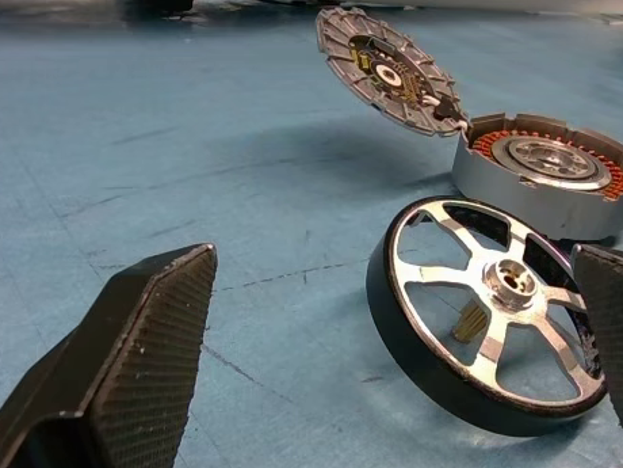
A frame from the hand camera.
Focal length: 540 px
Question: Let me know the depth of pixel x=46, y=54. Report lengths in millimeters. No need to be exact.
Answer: 386 millimetres

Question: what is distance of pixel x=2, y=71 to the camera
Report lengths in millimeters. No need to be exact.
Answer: 350 millimetres

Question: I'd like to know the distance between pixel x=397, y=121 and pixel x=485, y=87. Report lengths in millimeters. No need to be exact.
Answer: 266 millimetres

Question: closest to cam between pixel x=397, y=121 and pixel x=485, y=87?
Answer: Pixel x=397, y=121

